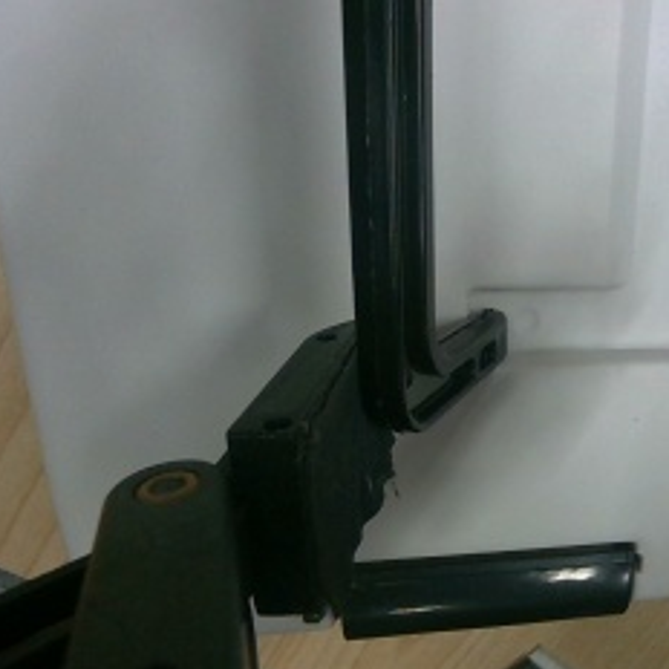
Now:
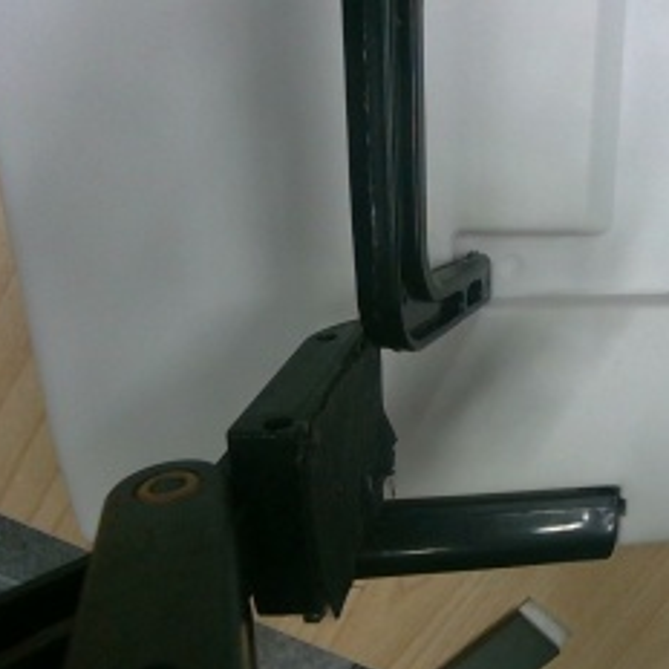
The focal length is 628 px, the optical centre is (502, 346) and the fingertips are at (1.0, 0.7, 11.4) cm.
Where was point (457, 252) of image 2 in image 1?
[470, 311]
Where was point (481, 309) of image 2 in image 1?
[495, 370]
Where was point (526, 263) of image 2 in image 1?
[543, 319]
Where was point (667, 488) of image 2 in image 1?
out of view
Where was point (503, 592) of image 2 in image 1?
[512, 640]
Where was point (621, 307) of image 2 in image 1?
[641, 361]
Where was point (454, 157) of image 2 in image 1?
[465, 210]
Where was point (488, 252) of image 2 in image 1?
[503, 308]
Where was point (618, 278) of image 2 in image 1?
[638, 331]
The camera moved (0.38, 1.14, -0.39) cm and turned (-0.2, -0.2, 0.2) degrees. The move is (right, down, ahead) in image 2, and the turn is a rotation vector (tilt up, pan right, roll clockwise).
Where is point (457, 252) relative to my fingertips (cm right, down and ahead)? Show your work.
Same point in image 1: (470, 311)
Lens distortion: small
Without the rotation = (470, 311) rotated by (0.2, 0.2, -0.2) degrees = (472, 309)
Shift in y = 309 − 252 = 57 px
Pixels from centre = 309 − 346 = -37 px
Depth = (focal length × move down − pixels from centre × move ahead) / shift = (628 × 1.14 − (-37) × (-0.39)) / 57 = (715.92 − 14.43) / 57 = 701.49 / 57 = 12.3 cm
Right of the camera = (x − centre x) × depth / focal length = (457 − 502) × 12.3 / 628 = -0.9 cm
Down from the camera = (y − centre y) × depth / focal length = (252 − 346) × 12.3 / 628 = -1.8 cm
Offset = (right, down, depth) − fingertips = (-0.9, -1.8, 12.3) − (1.0, 0.7, 11.4) = (-1.9, -2.5, 0.9) cm
Is that point where the fingertips would close? no
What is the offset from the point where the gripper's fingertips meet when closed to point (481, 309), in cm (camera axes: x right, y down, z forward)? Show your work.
Same point in image 1: (495, 370)
Lens distortion: small
Without the rotation = (495, 370) rotated by (0.2, 0.2, -0.2) degrees = (497, 368)
Shift in y = 368 − 309 = 59 px
Pixels from centre = 368 − 346 = 22 px
Depth = (focal length × move down − pixels from centre × move ahead) / shift = (628 × 1.14 − 22 × (-0.39)) / 59 = (715.92 − (-8.58)) / 59 = 724.5 / 59 = 12.3 cm
Right of the camera = (x − centre x) × depth / focal length = (481 − 502) × 12.3 / 628 = -0.4 cm
Down from the camera = (y − centre y) × depth / focal length = (309 − 346) × 12.3 / 628 = -0.7 cm
Offset = (right, down, depth) − fingertips = (-0.4, -0.7, 12.3) − (1.0, 0.7, 11.4) = (-1.4, -1.4, 0.9) cm
Is that point where the fingertips would close? maybe
